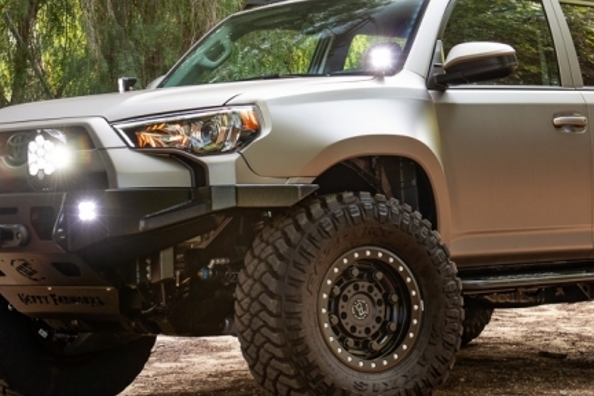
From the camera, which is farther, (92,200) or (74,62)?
(74,62)

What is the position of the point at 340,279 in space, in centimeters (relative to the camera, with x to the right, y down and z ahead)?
(18, 34, 546)

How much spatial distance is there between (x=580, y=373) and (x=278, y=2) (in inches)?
105

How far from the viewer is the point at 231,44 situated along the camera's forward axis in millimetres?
6831

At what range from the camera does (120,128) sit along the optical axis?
16.9 feet

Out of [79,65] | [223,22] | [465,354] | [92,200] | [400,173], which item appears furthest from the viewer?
[79,65]

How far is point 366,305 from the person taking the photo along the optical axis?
5533 mm

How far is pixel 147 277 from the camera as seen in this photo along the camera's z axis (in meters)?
5.30

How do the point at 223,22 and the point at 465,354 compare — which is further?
the point at 465,354

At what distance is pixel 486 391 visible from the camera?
258 inches

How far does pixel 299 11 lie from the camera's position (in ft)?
21.9

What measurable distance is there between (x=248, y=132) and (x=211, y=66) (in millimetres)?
1569

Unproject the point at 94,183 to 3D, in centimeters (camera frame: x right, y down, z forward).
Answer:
(-78, -6, 511)

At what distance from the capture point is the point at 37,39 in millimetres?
10814

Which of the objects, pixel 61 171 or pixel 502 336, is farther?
pixel 502 336

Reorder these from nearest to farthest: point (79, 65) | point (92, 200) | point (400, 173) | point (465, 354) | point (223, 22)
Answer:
point (92, 200) < point (400, 173) < point (223, 22) < point (465, 354) < point (79, 65)

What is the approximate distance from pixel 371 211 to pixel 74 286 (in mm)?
1257

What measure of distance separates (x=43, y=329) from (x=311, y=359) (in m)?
1.80

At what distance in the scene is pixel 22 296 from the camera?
5.78 metres

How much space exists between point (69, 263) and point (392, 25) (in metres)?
1.97

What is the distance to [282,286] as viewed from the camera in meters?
5.21

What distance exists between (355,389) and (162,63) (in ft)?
19.0

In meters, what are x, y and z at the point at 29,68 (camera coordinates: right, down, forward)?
(-2.20, -1.07, 10.88)
